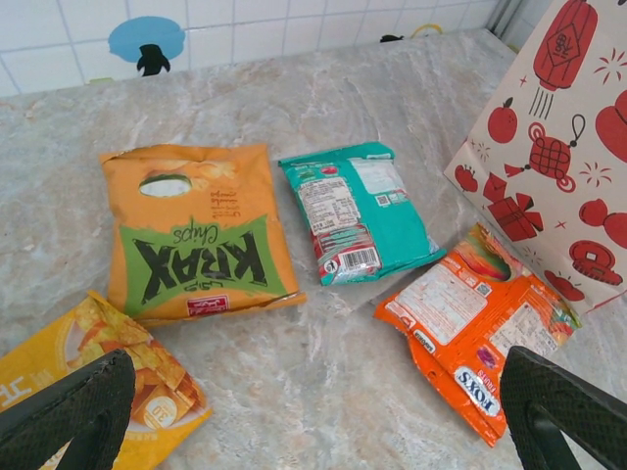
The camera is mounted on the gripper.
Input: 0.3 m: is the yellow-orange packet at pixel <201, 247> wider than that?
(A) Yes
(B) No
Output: B
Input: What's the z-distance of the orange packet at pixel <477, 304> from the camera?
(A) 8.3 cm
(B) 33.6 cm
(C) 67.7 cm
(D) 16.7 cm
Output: B
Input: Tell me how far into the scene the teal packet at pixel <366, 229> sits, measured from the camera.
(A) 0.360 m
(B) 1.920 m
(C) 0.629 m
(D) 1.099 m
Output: A
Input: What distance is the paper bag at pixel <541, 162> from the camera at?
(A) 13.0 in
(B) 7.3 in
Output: A
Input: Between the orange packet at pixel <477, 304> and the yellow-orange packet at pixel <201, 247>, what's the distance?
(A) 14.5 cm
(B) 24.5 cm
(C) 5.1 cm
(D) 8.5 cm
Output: B
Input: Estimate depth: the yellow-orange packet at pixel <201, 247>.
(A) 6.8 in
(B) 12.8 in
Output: B
